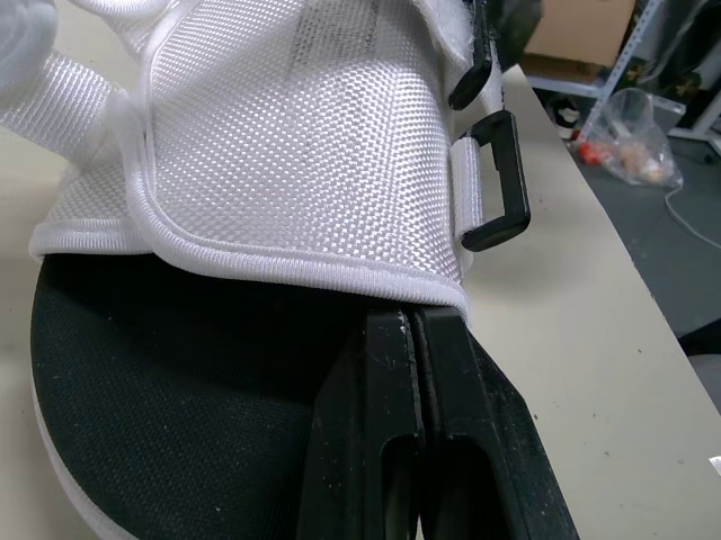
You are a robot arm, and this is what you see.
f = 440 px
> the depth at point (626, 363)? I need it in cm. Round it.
roughly 13 cm
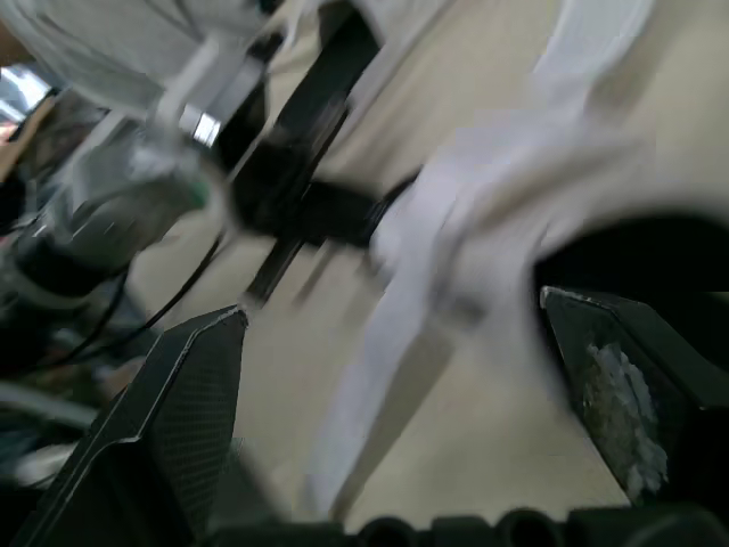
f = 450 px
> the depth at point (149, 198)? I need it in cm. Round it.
roughly 27 cm
